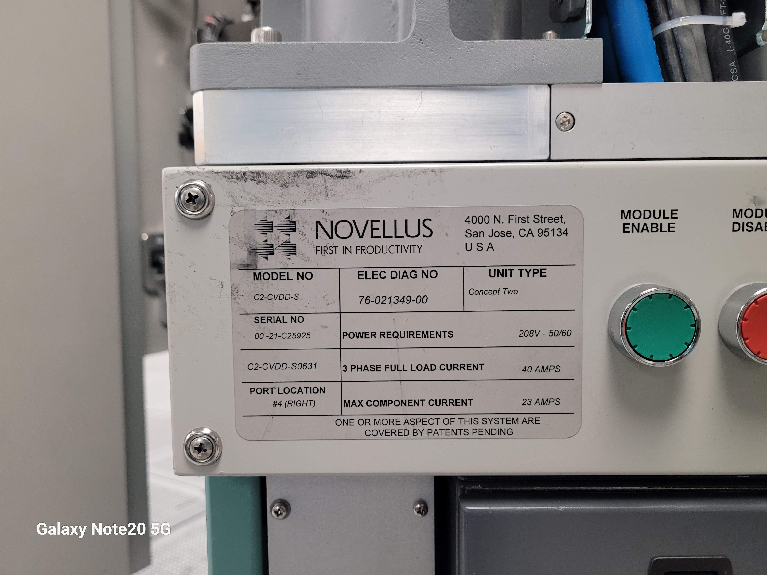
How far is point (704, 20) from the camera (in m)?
0.25
